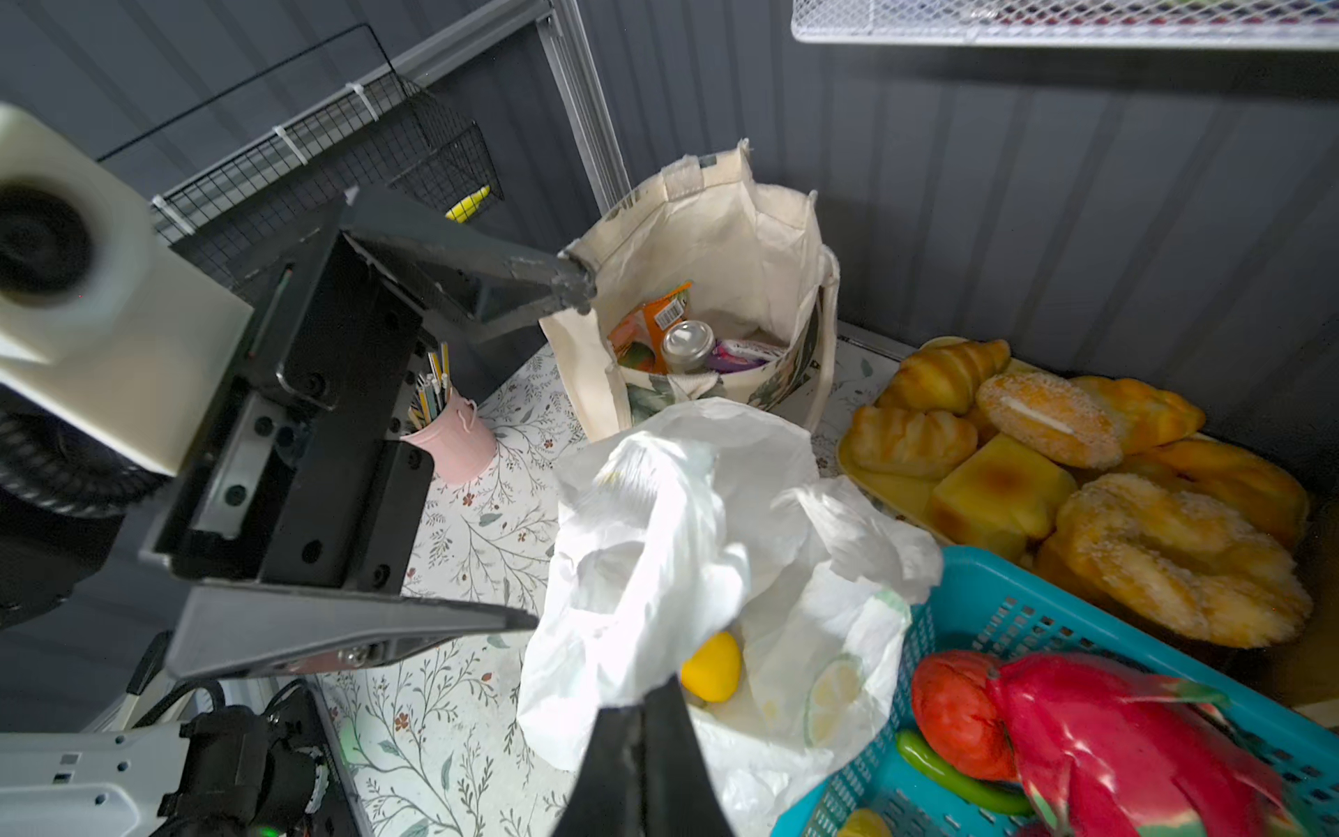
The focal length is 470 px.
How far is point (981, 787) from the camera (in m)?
0.324
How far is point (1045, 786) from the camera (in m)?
0.254
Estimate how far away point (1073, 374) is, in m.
0.480
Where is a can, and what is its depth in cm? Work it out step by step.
Location: (685, 347)
Opposite edges: (662, 347), (713, 347)
Apparent size = 713 - 662 = 51 px
Actual size ≈ 5.2 cm
Distance = focal length × actual size / apparent size = 470 × 5.2 / 51 = 47.9 cm
